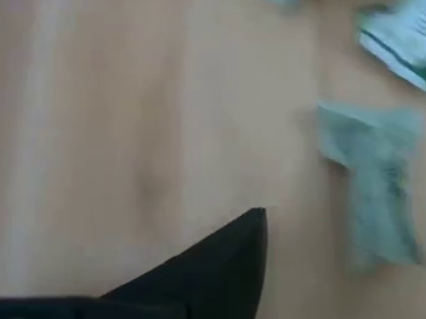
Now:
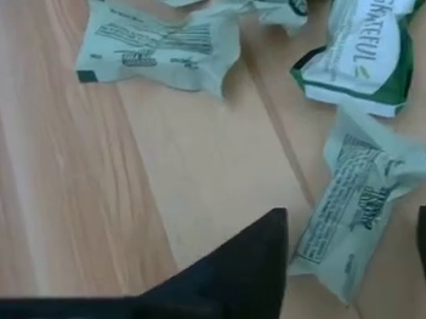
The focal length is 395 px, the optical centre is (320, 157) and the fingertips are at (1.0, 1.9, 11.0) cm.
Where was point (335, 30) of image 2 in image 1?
out of view
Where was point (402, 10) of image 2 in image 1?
out of view
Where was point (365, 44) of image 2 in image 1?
out of view
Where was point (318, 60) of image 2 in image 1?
[381, 17]
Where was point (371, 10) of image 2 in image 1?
out of view
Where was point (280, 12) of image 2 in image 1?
out of view
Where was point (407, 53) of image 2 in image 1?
out of view
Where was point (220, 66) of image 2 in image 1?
out of view
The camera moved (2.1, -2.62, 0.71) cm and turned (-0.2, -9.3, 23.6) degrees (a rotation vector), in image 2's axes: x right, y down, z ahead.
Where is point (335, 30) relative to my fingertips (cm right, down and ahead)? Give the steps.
Match in image 1: out of view, so can't triangulate
Depth: about 12.3 cm
Right of the camera = (x - centre x) * depth / focal length = (335 - 320) * 12.3 / 395 = 0.5 cm
Down from the camera = (y - centre y) * depth / focal length = (30 - 157) * 12.3 / 395 = -4.0 cm
Offset = (right, down, depth) - fingertips = (0.5, -4.0, 12.3) - (1.0, 1.9, 11.0) = (-0.5, -5.9, 1.3) cm
Between the fingers? no
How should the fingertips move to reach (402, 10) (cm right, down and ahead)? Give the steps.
Match in image 1: out of view, so can't triangulate
Depth: about 11.8 cm
Right of the camera = (x - centre x) * depth / focal length = (402 - 320) * 11.8 / 395 = 2.4 cm
Down from the camera = (y - centre y) * depth / focal length = (10 - 157) * 11.8 / 395 = -4.4 cm
Offset = (right, down, depth) - fingertips = (2.4, -4.4, 11.8) - (1.0, 1.9, 11.0) = (1.4, -6.3, 0.8) cm
Between the fingers? no
